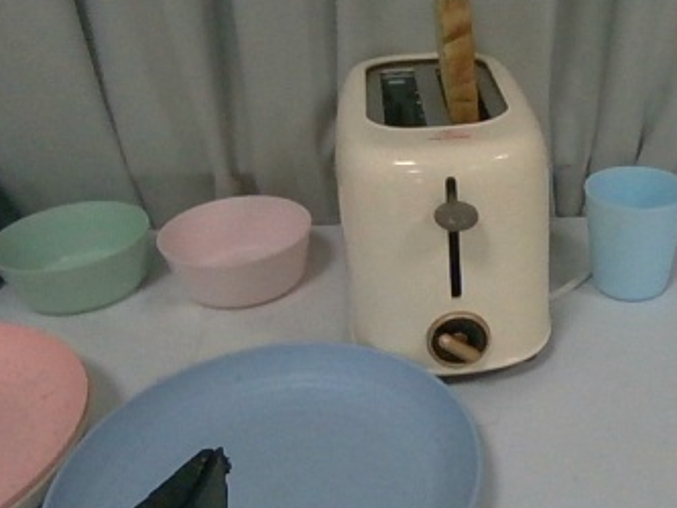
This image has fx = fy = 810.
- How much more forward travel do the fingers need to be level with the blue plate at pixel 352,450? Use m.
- 0.284 m
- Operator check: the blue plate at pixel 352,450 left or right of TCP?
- Left
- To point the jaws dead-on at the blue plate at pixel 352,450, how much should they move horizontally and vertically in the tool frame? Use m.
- 0.072 m left, 0.260 m down
